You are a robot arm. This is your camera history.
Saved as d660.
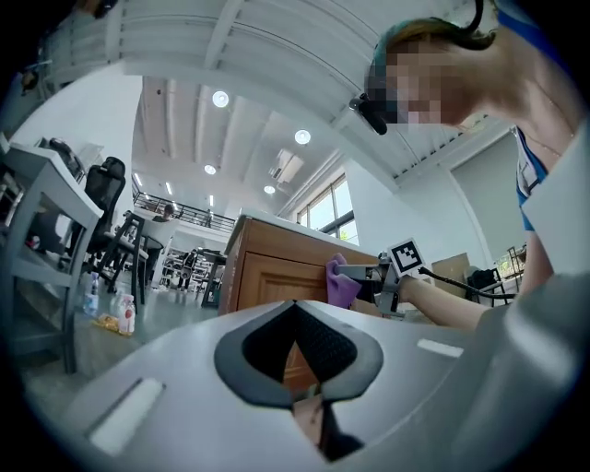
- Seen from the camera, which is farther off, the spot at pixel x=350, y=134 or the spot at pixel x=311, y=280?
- The spot at pixel x=350, y=134.
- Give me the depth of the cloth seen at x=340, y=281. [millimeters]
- 289 mm.
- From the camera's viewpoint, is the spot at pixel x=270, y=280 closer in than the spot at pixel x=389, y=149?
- Yes.
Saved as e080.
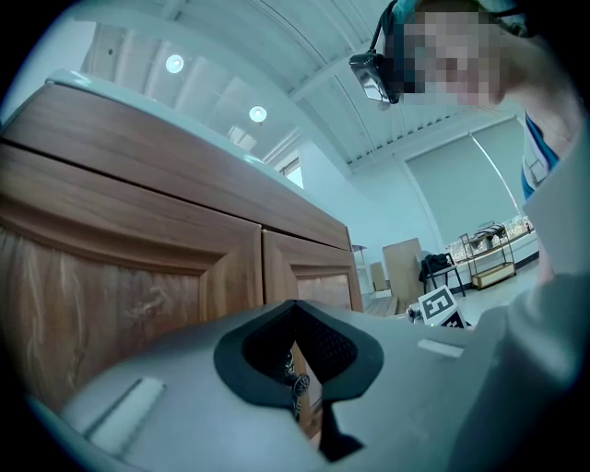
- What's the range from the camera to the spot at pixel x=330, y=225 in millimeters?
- 290 mm.
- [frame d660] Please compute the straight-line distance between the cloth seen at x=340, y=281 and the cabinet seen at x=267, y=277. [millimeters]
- 157 mm.
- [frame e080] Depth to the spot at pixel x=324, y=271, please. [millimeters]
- 215 mm.
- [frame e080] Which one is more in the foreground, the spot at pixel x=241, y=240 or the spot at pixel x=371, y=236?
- The spot at pixel x=241, y=240.
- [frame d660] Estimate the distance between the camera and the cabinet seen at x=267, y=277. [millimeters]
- 272 mm.
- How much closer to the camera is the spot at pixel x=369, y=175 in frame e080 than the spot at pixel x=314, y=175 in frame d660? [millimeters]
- 2801 mm.
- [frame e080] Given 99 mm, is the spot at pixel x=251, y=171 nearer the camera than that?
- No.
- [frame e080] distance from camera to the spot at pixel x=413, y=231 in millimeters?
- 1964 mm.
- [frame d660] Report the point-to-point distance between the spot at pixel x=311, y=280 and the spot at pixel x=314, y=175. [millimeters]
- 5751 mm.
